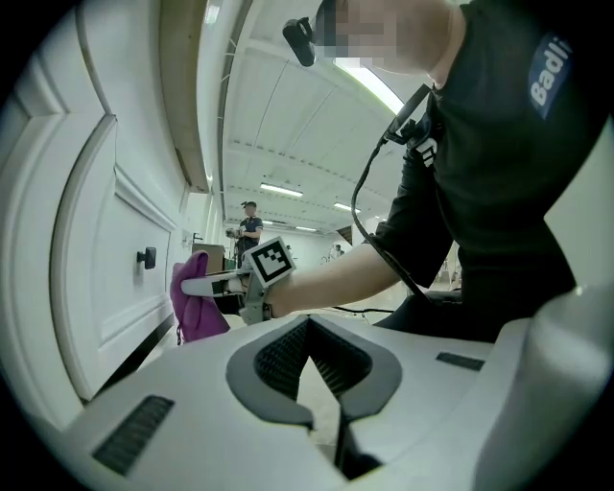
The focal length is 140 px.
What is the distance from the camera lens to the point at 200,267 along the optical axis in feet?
0.69

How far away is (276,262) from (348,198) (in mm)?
4872

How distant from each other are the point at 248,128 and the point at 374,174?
3.09 meters

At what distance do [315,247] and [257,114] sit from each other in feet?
13.77

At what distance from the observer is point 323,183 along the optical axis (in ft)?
12.74

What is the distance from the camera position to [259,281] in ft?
0.70

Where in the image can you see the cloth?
[198,301]

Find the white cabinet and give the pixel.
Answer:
(106, 240)

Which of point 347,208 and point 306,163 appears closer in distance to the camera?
point 306,163

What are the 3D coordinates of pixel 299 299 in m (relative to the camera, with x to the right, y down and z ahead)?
(-0.016, 0.101, 0.254)

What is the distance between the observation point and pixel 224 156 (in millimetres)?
2437

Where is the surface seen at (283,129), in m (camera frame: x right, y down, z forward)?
(-0.458, -2.085, 2.209)

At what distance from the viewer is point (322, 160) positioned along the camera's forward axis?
303.9 centimetres

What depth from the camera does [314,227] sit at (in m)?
5.21

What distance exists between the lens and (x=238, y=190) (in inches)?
157.59

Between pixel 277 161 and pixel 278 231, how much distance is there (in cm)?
264.3

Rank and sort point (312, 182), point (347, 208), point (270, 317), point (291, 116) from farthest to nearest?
point (347, 208) > point (312, 182) > point (291, 116) > point (270, 317)

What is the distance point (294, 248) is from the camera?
16.484ft

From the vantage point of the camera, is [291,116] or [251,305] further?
[291,116]
